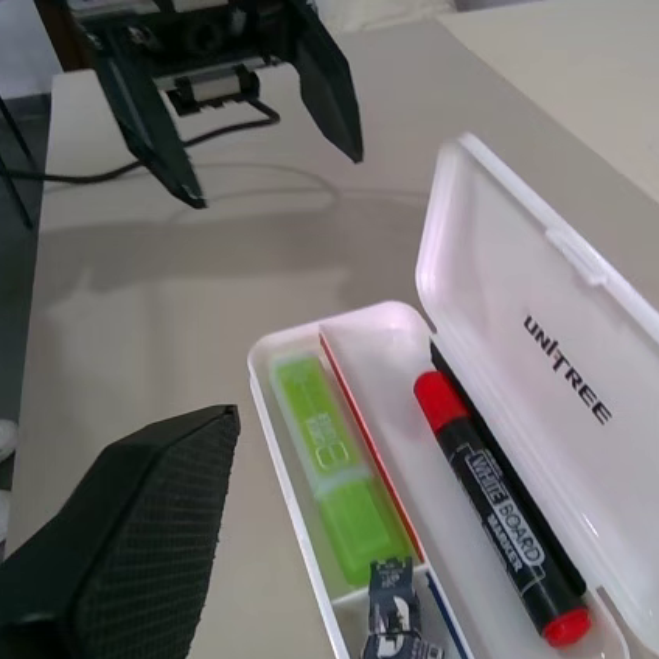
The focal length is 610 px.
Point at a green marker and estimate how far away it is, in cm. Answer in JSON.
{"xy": [364, 529], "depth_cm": 21.2}
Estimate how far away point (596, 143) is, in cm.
47.8
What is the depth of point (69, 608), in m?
0.054
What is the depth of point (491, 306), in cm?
24.2
